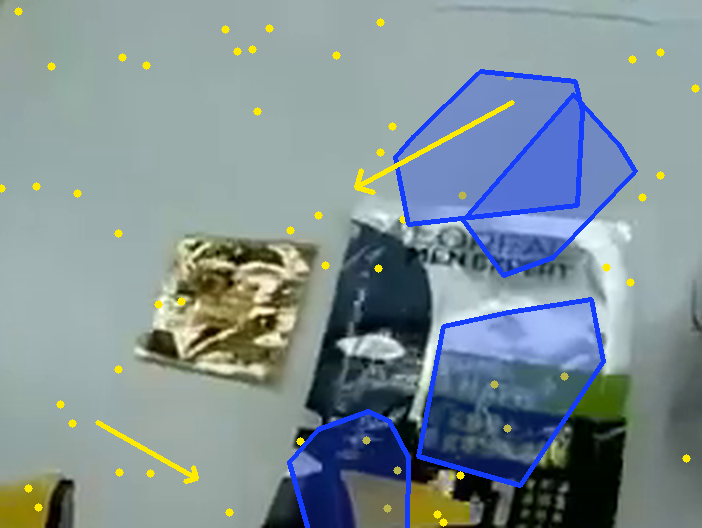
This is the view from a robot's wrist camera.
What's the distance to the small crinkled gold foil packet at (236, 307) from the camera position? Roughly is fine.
23 cm
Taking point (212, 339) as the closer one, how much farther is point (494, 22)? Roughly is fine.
8 cm
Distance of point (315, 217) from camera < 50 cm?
yes
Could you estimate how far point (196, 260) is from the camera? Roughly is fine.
25 cm
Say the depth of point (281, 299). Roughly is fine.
23 cm
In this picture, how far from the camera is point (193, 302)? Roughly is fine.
23 cm
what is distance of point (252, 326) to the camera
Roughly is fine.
22 cm
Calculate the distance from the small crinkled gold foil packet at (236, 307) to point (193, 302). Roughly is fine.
2 cm
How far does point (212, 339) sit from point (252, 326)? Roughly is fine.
2 cm
